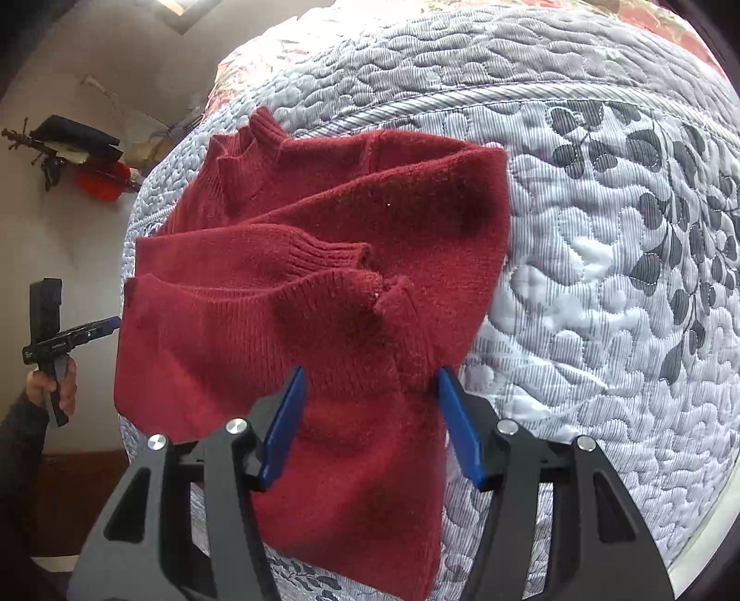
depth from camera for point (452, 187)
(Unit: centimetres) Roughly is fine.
13 centimetres
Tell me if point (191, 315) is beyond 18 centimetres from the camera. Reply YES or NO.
YES
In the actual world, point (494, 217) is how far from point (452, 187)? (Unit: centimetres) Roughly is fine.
3 centimetres
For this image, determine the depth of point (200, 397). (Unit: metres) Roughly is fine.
0.23 metres
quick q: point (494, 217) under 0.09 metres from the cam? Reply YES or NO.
NO
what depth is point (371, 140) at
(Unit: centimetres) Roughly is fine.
15 centimetres
